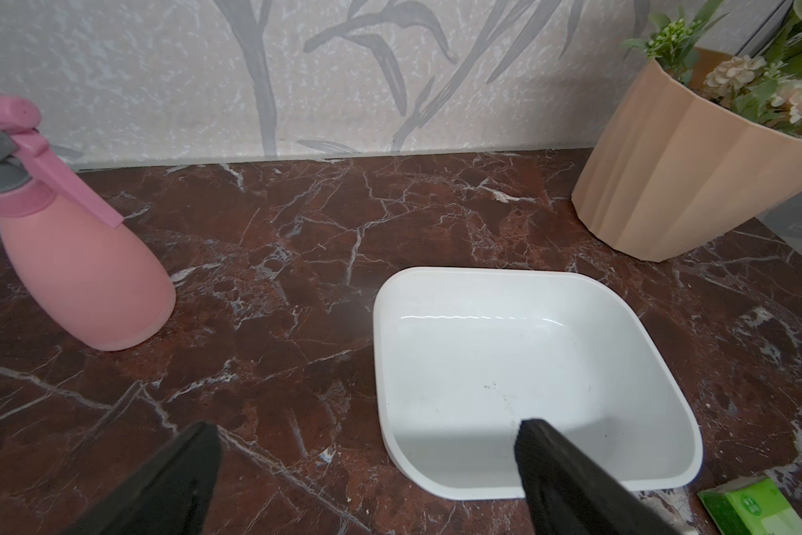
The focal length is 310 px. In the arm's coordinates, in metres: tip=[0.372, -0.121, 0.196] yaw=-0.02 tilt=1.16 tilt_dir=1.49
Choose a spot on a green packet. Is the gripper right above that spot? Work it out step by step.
Green packet: at (728, 500)
Where the gripper would land: (335, 496)
Gap right in the image ≈ 0.305 m
Gap up in the image ≈ -0.004 m
Image right, in the arm's axes = (cos(yaw), sin(yaw)) = (cos(-0.02), sin(-0.02)) = (1.000, -0.020)
Image up, in the arm's axes = (-sin(yaw), cos(yaw)) = (0.020, 1.000)
Move = gap right × image right + gap up × image up = 0.305 × (1.000, -0.020) + (-0.004) × (0.020, 1.000) = (0.305, -0.010) m
New position = tip + move = (0.372, -0.121) + (0.305, -0.010) = (0.677, -0.131) m
Distance to move = √(0.305² + (-0.010)²) = 0.305 m
Lined up (within 0.02 m)? 0.305 ≥ 0.02, so no
